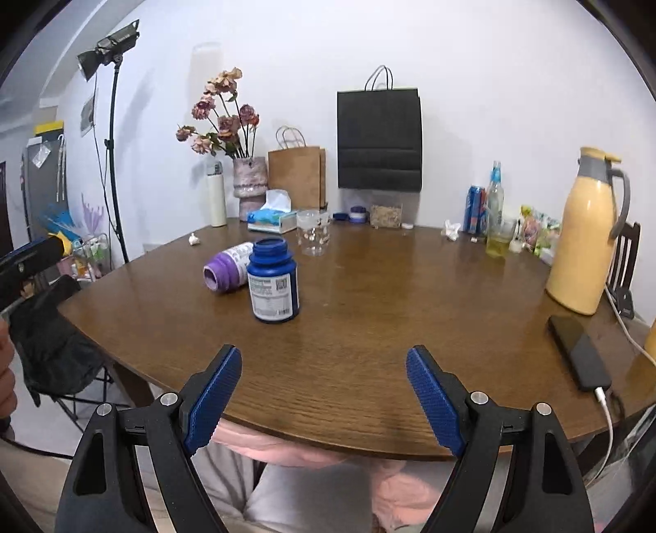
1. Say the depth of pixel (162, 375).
212 millimeters
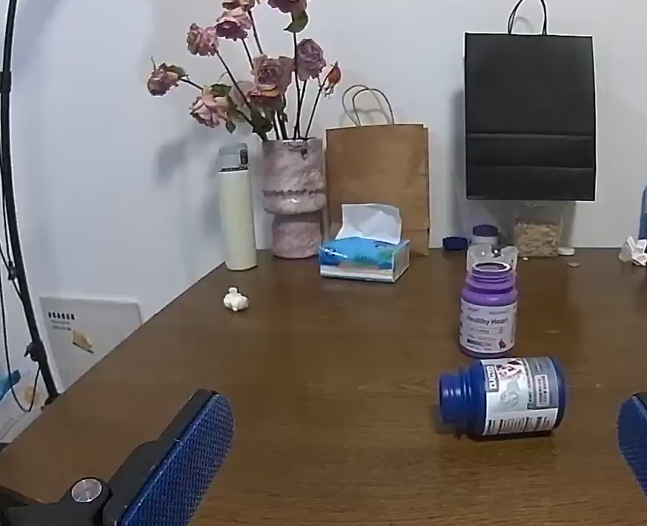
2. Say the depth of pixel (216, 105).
771 millimeters
